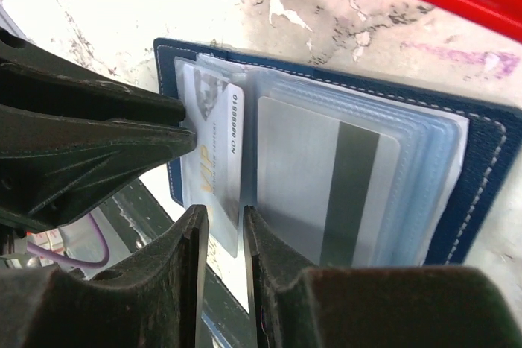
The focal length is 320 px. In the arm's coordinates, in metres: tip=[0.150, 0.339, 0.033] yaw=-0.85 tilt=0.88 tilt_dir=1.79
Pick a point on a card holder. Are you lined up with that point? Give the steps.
Card holder: pixel (497, 121)
Spot straight below the gripper: (236, 205)
Error right in the picture ≈ 0.083 m
Error up in the picture ≈ 0.059 m
Picture right, in the arm's axes = (cos(yaw), sin(yaw)) = (cos(-0.85), sin(-0.85)) = (0.660, -0.751)
Picture up, in the arm's axes = (-sin(yaw), cos(yaw)) = (0.751, 0.660)
Move = error right × picture right + error up × picture up = 0.083 × (0.660, -0.751) + 0.059 × (0.751, 0.660) = (0.099, -0.023) m
Target = tip + move = (0.150, 0.339) + (0.099, -0.023) = (0.249, 0.316) m
Length of the move = √(0.099² + (-0.023)²) = 0.102 m
Lined up (within 0.02 m)? 0.102 ≥ 0.02, so no
